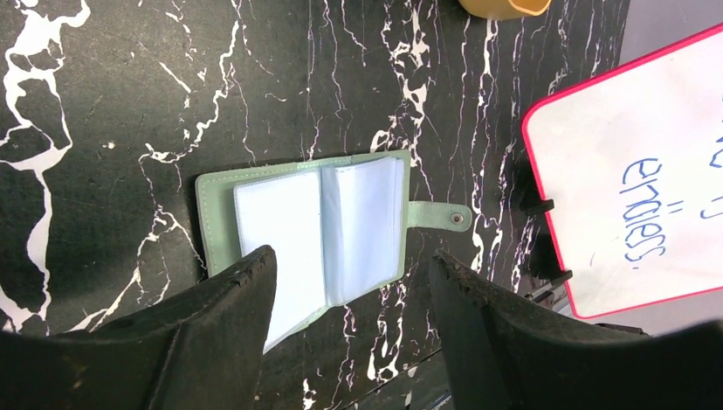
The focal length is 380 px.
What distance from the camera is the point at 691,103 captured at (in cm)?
34.7

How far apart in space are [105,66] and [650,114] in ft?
1.405

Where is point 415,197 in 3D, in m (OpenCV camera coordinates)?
(0.043, -0.006, 0.306)

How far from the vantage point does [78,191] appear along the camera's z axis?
0.153 m

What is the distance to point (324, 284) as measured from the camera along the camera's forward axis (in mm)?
247

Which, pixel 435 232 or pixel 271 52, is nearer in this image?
pixel 271 52

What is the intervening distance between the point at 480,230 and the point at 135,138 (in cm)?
32.3

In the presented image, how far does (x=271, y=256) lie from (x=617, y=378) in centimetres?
11.3

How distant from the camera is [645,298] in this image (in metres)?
0.553

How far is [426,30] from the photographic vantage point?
0.279 metres

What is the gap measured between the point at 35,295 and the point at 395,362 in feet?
0.867

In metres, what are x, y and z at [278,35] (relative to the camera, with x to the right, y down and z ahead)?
(-0.044, -0.090, 0.201)

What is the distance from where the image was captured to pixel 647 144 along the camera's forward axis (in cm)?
37.7

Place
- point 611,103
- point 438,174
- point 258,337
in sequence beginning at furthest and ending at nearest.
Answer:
point 611,103 → point 438,174 → point 258,337

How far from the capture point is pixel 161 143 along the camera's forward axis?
172mm

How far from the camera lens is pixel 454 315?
110mm

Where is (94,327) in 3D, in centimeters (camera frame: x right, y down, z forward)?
(-12.0, 5.5, 16.6)

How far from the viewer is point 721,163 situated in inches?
15.41

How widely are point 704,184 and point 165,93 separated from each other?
0.523 m

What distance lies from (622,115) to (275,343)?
36.7 cm

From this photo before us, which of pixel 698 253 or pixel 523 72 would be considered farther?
pixel 698 253

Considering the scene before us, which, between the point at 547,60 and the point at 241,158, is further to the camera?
the point at 547,60

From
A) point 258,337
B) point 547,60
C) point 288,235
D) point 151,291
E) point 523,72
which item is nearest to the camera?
point 258,337
